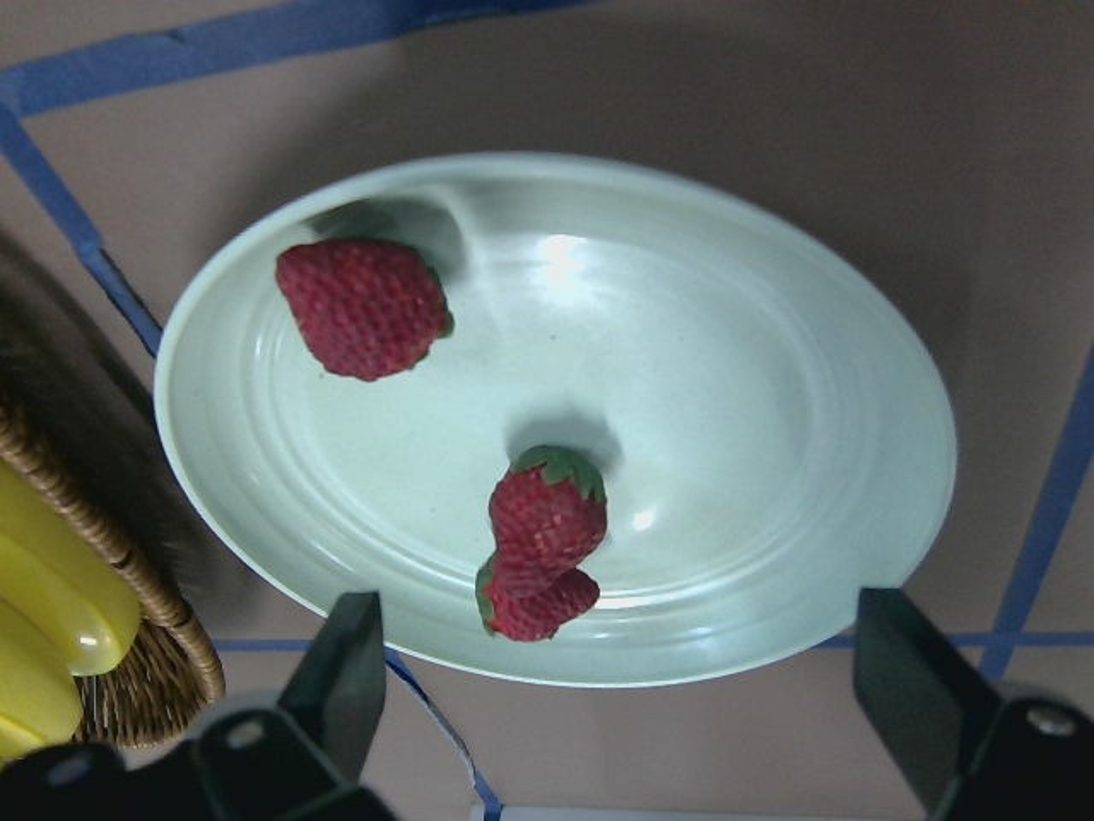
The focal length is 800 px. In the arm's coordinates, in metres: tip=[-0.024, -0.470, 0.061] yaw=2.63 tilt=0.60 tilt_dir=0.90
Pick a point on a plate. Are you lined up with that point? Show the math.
Plate: at (652, 325)
Where the gripper would land if lowered straight down: (633, 391)
Error right in the image ≈ 0.003 m
Error up in the image ≈ 0.023 m
Image right, in the arm's axes = (cos(yaw), sin(yaw)) = (cos(2.63), sin(2.63)) = (-0.872, 0.490)
Image up, in the arm's axes = (-sin(yaw), cos(yaw)) = (-0.490, -0.872)
Move = error right × image right + error up × image up = 0.003 × (-0.872, 0.490) + 0.023 × (-0.490, -0.872) = (-0.014, -0.019) m
New position = tip + move = (-0.024, -0.470) + (-0.014, -0.019) = (-0.038, -0.489) m
Distance to move = √((-0.014)² + (-0.019)²) = 0.024 m
Lined up (within 0.02 m)? 0.024 ≥ 0.02, so no
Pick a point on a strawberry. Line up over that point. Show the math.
Strawberry: at (366, 300)
Where the gripper would land if lowered straight down: (633, 391)
Error right in the image ≈ -0.053 m
Error up in the image ≈ 0.045 m
Image right, in the arm's axes = (cos(yaw), sin(yaw)) = (cos(2.63), sin(2.63)) = (-0.872, 0.490)
Image up, in the arm's axes = (-sin(yaw), cos(yaw)) = (-0.490, -0.872)
Move = error right × image right + error up × image up = -0.053 × (-0.872, 0.490) + 0.045 × (-0.490, -0.872) = (0.024, -0.065) m
New position = tip + move = (-0.024, -0.470) + (0.024, -0.065) = (0.000, -0.535) m
Distance to move = √(0.024² + (-0.065)²) = 0.069 m
Lined up to begin with (within 0.02 m)? 0.069 ≥ 0.02, so no
